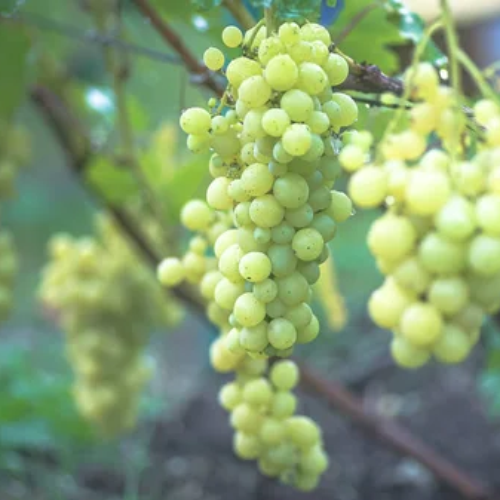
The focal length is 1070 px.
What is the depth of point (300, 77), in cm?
48.0
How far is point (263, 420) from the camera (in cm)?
56.0
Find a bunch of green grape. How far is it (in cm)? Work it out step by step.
Location: (269, 223)
Endpoints: (260, 468), (273, 31)
Span in pixels = √((273 - 260)² + (468 - 31)²) = 437 px
True span ≈ 19.9 cm
Distance = focal length × true span / span in pixels = 1070 × 19.9 / 437 = 48.7 cm
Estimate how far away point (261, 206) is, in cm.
48.1
